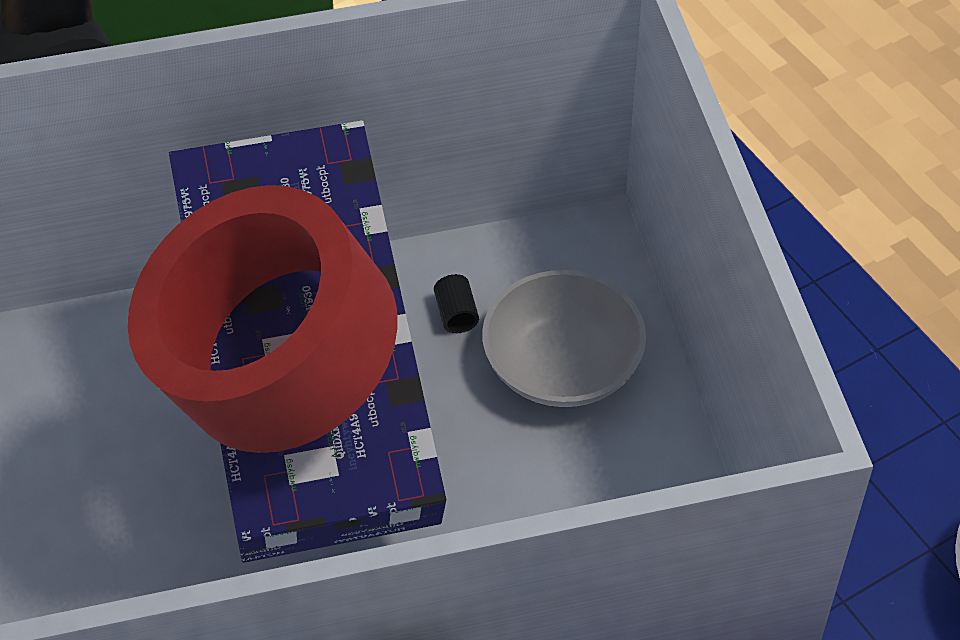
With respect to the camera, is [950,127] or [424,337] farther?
[950,127]

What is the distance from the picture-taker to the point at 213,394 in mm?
739

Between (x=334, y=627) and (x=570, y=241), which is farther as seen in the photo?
(x=570, y=241)

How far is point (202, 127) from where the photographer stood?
0.897 meters

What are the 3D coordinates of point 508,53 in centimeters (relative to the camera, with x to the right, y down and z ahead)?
(1.4, -13.2, 90.4)

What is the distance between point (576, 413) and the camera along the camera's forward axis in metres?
0.928

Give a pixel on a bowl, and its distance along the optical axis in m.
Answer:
(564, 337), 0.952 m

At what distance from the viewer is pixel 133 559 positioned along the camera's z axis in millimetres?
880

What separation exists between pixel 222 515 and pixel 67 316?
0.153 m

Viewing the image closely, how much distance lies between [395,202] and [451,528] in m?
0.187

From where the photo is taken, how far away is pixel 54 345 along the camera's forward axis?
957mm

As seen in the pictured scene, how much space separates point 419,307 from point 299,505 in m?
0.198

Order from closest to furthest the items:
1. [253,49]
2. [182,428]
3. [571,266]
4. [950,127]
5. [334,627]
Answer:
[334,627]
[253,49]
[182,428]
[571,266]
[950,127]

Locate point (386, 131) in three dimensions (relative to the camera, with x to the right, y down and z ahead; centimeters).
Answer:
(-4.7, -9.6, 92.8)

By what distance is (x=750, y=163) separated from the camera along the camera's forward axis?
1032 millimetres

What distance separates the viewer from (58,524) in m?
0.892

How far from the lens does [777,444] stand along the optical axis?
80.5 cm

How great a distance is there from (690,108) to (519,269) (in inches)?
6.87
